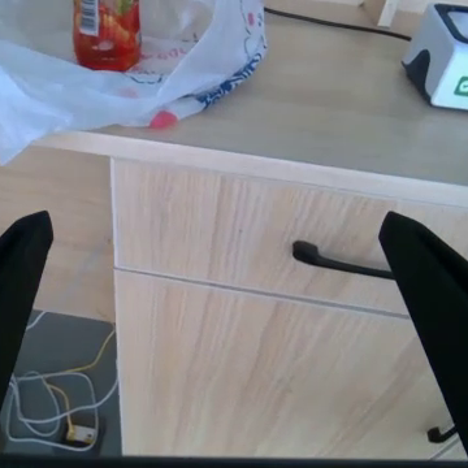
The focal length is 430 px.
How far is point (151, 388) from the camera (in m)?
0.568
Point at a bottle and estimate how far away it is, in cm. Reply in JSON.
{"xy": [105, 18], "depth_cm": 36.8}
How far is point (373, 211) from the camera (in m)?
0.329
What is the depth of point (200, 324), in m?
0.456
